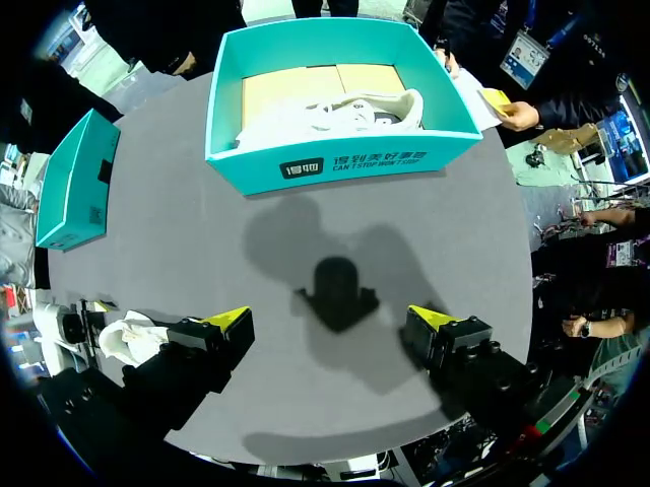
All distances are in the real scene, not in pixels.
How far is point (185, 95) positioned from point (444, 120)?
0.570 metres

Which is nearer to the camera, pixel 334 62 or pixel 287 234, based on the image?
pixel 287 234

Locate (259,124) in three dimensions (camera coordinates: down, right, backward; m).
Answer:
(-0.199, -0.128, -0.341)

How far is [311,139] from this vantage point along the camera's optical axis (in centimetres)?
20.8

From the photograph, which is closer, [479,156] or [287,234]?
[287,234]

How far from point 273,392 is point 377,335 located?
0.215m

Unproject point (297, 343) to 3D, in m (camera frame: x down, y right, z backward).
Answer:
(0.179, -0.054, -0.315)

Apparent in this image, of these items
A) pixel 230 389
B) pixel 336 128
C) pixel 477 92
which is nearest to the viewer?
pixel 336 128

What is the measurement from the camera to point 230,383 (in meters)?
0.296

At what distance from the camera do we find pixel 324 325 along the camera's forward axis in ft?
1.058

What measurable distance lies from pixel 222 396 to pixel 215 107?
0.490 meters

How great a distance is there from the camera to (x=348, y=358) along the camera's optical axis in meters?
0.317

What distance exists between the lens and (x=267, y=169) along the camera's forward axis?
259 millimetres

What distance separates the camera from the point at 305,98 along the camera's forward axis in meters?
0.361

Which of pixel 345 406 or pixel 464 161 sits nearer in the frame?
pixel 345 406

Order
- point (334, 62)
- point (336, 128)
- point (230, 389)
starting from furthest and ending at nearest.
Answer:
point (334, 62)
point (230, 389)
point (336, 128)

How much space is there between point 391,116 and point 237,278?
37.1 centimetres

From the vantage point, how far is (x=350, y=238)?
34.1cm

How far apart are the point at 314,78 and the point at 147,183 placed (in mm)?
418

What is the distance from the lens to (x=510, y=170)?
392 mm

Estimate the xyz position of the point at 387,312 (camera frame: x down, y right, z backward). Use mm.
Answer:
(132, 95, -331)

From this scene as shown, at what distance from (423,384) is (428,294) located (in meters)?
0.190

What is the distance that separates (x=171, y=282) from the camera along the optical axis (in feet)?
1.016
